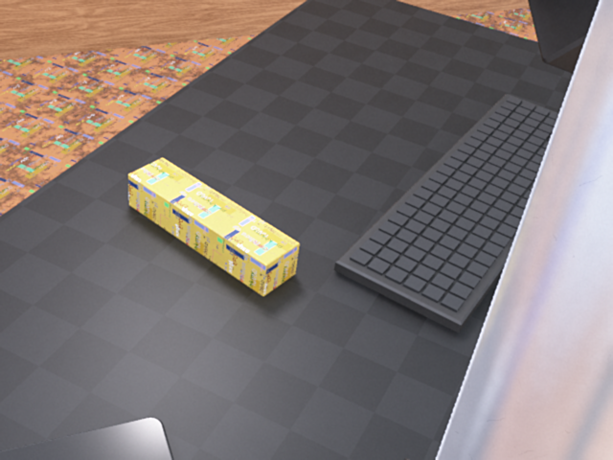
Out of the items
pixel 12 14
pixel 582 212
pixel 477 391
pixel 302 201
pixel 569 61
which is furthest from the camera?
pixel 12 14

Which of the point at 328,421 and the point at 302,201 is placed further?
the point at 302,201

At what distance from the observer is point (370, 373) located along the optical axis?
66.5 cm

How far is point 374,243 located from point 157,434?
28.8cm

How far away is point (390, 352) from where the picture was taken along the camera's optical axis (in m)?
0.686

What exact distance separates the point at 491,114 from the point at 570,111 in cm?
76.0

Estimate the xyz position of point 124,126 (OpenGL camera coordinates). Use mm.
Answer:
(-598, 342, -2647)

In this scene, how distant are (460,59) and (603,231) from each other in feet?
3.055

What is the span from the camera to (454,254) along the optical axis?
77.2 cm

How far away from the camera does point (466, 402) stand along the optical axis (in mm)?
321

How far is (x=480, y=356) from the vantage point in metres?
0.312

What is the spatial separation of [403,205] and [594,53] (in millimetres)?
575

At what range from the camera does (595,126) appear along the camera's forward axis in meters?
0.249

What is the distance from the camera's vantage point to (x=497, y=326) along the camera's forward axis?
300 mm

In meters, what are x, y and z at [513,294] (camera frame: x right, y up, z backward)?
(0.075, -0.023, -0.290)

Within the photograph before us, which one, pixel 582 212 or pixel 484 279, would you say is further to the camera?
pixel 484 279

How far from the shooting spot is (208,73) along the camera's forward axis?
1032 mm
